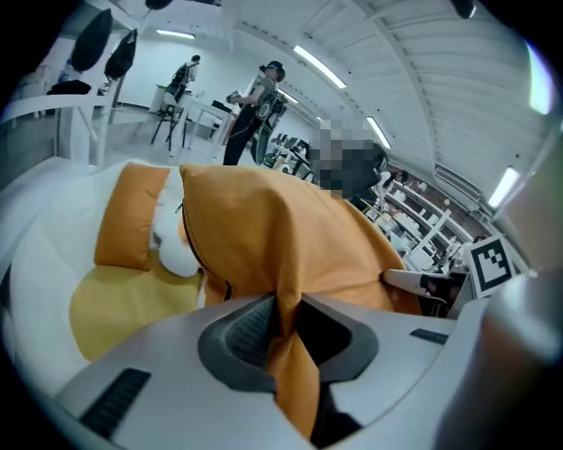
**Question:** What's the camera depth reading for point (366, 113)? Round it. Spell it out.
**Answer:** One hundred three inches

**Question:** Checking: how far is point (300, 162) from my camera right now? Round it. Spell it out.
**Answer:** Forty-three inches

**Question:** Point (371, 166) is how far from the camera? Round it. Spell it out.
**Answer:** Thirty-two inches

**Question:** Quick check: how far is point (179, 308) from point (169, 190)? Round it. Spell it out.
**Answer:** Seventeen inches

